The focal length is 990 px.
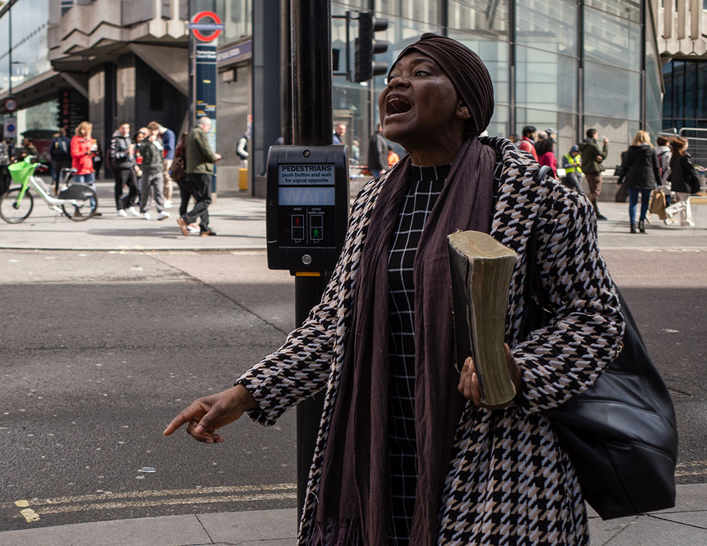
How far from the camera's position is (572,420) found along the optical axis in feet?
5.94

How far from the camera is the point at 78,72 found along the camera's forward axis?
160ft

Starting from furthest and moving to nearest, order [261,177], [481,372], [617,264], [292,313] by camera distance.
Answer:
[261,177]
[617,264]
[292,313]
[481,372]

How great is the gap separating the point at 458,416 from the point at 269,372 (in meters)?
0.47

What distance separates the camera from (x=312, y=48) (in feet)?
10.3

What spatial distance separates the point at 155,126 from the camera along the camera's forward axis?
1783 centimetres

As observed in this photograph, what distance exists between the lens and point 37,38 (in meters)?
60.7

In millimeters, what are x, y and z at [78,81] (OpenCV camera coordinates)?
(-13678, -9535, 49188)

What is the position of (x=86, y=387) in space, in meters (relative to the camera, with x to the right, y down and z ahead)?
(-1.63, 0.70, 6.03)

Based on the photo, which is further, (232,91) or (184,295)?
(232,91)

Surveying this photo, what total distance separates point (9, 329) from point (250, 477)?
3962 mm

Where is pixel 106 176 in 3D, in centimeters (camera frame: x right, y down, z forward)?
(-1050, -412, 4209)

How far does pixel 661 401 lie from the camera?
1.90m

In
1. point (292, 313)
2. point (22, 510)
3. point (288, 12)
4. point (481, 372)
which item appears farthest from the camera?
point (292, 313)

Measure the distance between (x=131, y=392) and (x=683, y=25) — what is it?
36.9m

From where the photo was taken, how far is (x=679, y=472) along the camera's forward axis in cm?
468

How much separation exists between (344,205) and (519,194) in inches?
51.8

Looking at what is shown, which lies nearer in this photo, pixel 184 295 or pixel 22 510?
pixel 22 510

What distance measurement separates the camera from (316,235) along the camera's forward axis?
10.4 ft

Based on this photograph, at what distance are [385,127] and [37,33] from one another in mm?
63885

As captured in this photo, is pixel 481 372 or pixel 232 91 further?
pixel 232 91

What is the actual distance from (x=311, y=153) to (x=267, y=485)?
1921 mm

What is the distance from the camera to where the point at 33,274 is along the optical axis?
11.0 metres
